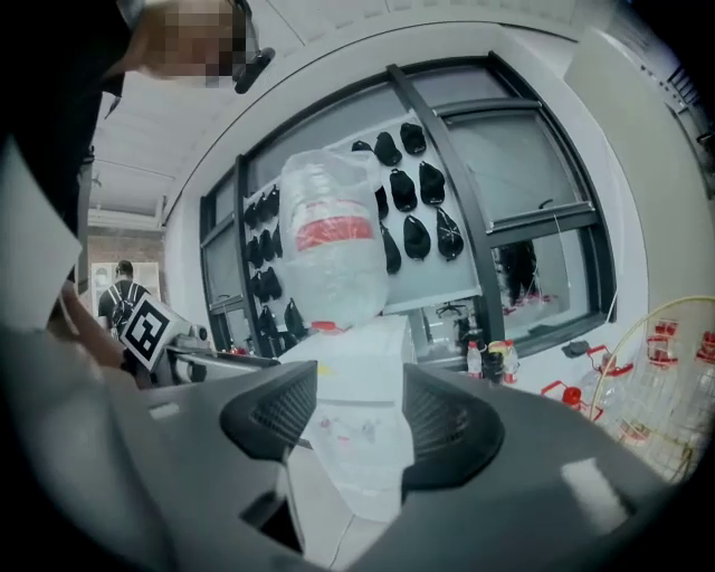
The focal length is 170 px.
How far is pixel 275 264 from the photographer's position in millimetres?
1208

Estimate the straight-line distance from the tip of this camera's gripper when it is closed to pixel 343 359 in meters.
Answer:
0.23

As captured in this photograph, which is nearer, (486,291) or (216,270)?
(486,291)

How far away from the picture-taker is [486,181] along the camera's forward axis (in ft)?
2.32

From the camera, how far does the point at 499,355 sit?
0.53 metres

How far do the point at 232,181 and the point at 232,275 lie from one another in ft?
3.57

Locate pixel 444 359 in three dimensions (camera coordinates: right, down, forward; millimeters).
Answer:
(480, 480, 895)

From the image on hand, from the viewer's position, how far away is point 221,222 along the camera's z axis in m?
1.35

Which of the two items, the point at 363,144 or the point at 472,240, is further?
the point at 363,144

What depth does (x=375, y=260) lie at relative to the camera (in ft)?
1.31

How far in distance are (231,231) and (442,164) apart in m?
1.78

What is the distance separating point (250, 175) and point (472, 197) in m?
1.90

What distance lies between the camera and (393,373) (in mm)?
277

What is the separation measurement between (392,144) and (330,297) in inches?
40.32

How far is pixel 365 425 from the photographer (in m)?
0.29

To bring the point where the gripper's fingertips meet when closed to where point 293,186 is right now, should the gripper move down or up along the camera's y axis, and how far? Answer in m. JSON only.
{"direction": "up", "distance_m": 0.285}

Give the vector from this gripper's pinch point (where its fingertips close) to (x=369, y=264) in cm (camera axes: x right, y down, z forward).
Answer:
(1.9, -8.8, 27.7)

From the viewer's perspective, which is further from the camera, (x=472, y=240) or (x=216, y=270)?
(x=216, y=270)

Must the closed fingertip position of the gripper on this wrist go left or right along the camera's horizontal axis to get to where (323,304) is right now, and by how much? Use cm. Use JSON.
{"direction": "left", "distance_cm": 8.6}

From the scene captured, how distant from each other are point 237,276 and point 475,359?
1.81 metres

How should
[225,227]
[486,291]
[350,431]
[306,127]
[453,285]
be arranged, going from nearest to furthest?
1. [350,431]
2. [486,291]
3. [453,285]
4. [306,127]
5. [225,227]

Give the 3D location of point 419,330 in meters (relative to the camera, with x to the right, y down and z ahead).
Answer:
(0.333, 0.305, 0.955)

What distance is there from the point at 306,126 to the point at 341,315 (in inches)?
64.68

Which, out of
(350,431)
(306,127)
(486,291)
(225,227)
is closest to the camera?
(350,431)

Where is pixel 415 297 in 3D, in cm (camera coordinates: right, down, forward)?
(28.9, 10.4, 92.1)

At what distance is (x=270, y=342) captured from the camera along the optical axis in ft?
4.17

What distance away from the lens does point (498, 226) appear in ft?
2.23
